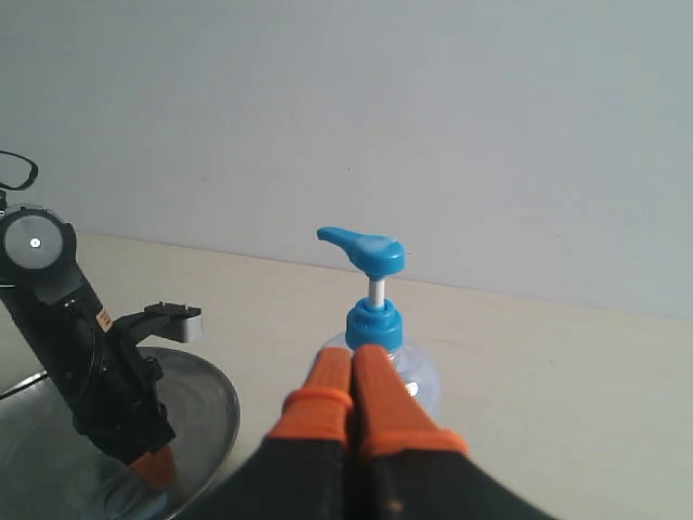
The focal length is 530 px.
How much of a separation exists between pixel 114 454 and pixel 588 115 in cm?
58.8

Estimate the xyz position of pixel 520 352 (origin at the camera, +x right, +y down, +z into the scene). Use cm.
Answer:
(21.0, 13.6, 64.2)

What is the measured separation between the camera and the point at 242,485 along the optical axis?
0.224 ft

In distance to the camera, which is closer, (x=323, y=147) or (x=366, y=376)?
(x=366, y=376)

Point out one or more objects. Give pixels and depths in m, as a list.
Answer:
- plate (222, 402): 0.561 m
- bottle (376, 326): 0.317 m

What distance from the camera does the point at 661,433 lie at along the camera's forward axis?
0.526 m

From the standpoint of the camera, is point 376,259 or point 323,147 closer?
point 376,259

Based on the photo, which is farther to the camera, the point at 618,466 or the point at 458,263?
the point at 458,263

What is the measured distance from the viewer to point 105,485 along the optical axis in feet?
1.552

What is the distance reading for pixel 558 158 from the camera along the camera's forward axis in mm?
651

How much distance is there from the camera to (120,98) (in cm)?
80.2

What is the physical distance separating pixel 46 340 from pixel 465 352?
44.7 centimetres

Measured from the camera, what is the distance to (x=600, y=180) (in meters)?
0.648

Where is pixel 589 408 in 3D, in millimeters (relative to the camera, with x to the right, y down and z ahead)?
(253, 175, 557)

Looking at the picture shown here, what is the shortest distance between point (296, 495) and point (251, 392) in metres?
0.547

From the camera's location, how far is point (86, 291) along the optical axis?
0.394 m

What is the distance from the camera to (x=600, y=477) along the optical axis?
48.1 centimetres

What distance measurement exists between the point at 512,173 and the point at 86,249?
681mm
